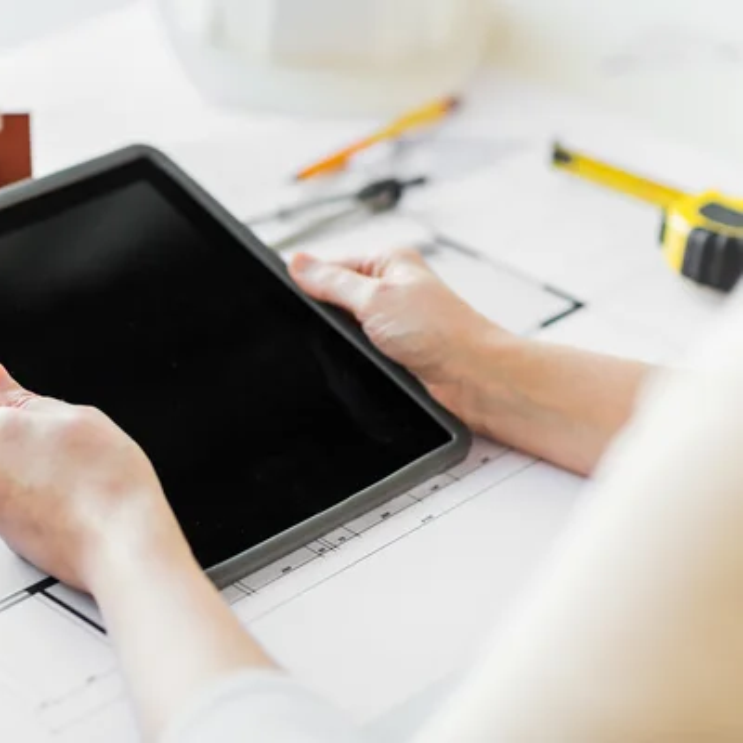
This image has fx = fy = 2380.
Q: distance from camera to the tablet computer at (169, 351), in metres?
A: 1.136 metres.
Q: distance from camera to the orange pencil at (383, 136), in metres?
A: 1.411 metres.
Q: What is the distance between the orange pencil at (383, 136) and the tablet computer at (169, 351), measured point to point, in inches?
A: 12.9 inches.
